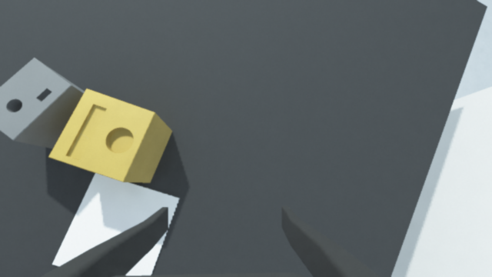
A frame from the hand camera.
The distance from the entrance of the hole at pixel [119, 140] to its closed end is 7 mm.
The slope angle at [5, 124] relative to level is 0 deg.
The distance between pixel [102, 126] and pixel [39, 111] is 50 mm.
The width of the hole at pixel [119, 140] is 23 mm.
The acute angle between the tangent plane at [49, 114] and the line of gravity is 0 deg.
